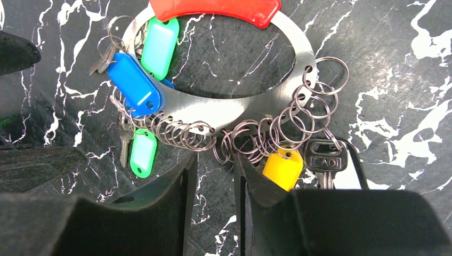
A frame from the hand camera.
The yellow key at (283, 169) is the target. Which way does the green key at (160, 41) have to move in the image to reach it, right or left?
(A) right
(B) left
A
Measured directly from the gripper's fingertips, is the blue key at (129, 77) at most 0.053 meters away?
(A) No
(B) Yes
A
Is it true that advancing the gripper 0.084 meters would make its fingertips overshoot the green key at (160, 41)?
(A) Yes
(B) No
A
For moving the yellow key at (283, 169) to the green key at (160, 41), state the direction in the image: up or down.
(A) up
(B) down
A
